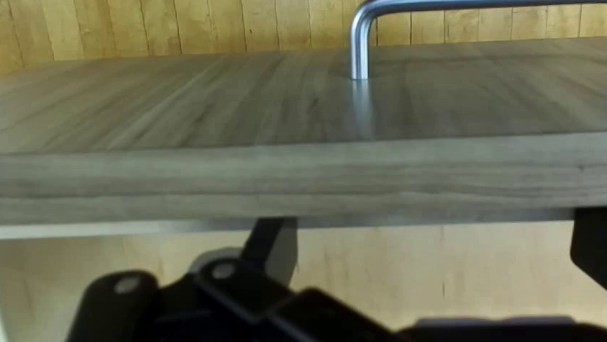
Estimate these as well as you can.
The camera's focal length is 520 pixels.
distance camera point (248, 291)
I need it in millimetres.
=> 102 mm
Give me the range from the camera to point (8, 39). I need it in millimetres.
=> 949 mm
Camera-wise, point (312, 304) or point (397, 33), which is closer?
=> point (312, 304)
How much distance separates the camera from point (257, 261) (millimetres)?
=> 114 mm
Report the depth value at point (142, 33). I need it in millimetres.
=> 925 mm
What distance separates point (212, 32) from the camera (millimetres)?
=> 914 mm
